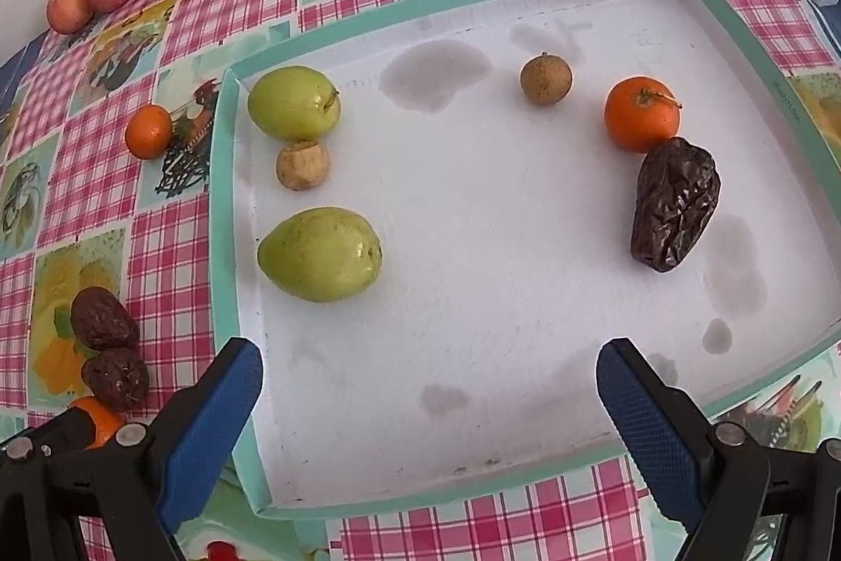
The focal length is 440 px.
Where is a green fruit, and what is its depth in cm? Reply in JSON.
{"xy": [295, 104], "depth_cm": 19.8}
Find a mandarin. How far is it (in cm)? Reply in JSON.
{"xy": [642, 113], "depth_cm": 16.9}
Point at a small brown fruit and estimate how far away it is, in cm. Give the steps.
Position in the image: (301, 165)
Endpoints: (303, 142), (303, 190)
Span in pixels = 190 − 142 = 48 px
Actual span ≈ 2.3 cm
Distance from the camera = focal length × actual span / span in pixels = 440 × 2.3 / 48 = 21.1 cm
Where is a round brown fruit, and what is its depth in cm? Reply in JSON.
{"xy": [545, 77], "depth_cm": 19.2}
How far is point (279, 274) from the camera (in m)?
0.168
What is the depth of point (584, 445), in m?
0.150
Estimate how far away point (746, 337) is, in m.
0.151
